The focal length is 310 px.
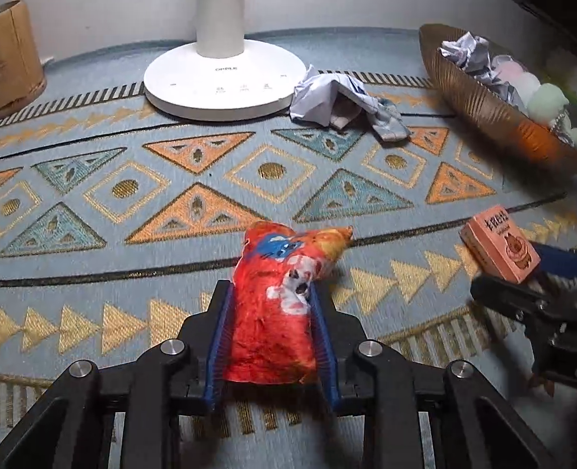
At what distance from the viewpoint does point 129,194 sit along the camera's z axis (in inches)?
7.11

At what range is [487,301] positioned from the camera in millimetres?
147

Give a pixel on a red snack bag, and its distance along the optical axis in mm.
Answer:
(279, 302), 108 mm

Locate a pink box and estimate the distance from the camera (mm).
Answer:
(500, 249), 166 mm

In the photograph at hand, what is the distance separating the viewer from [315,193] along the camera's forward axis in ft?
0.653

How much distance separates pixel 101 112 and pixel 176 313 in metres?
0.207

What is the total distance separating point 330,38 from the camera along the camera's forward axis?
1.127 ft

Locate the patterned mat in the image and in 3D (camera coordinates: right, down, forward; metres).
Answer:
(71, 185), at (-0.153, -0.032, 0.178)

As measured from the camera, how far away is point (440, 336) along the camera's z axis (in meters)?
0.151

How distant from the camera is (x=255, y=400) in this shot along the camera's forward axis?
4.92 inches

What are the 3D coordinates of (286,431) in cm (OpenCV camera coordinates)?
(0.1, 8.8, 11.8)

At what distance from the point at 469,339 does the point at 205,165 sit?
0.664 feet

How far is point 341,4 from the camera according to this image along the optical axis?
30.9cm

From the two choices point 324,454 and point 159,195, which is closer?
point 324,454

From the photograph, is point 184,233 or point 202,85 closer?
point 184,233

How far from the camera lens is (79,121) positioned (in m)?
0.220

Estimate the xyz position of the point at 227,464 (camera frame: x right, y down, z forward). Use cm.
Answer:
(-2.4, 10.1, 10.5)

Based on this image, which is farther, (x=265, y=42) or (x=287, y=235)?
(x=265, y=42)

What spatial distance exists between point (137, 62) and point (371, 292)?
339 mm

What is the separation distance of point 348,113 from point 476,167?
13.1cm
